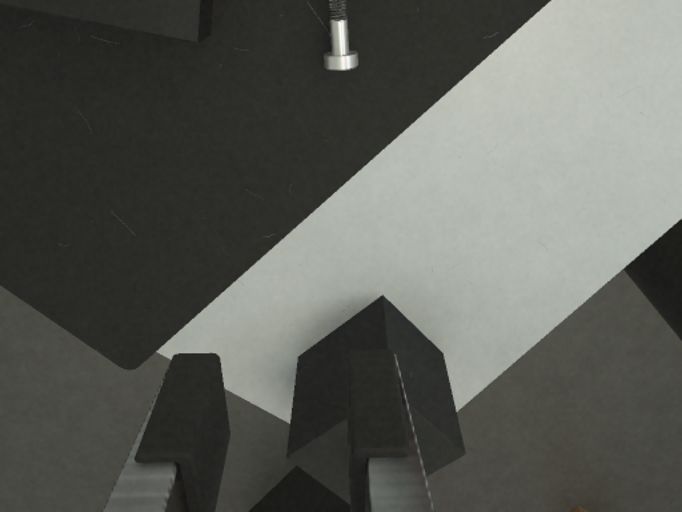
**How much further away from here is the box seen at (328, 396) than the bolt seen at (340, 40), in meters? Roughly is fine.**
0.06 m.

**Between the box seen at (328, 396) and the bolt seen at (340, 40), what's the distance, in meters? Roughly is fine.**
0.21 m.

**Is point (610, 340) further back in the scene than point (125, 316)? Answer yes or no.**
Yes.

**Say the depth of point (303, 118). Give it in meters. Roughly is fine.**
0.35 m.

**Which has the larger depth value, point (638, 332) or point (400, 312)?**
Point (638, 332).

